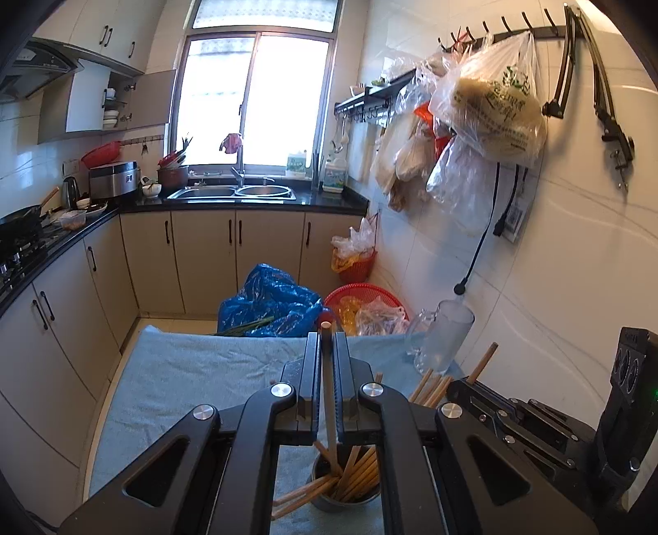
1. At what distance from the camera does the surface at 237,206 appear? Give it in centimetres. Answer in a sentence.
The range from the camera to the surface at 237,206 is 122 cm.
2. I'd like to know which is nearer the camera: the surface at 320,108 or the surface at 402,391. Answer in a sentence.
Of the surface at 320,108 and the surface at 402,391, the lower depth value goes to the surface at 402,391.
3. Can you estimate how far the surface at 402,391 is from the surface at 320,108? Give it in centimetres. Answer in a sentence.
The Euclidean distance from the surface at 320,108 to the surface at 402,391 measures 184 cm.
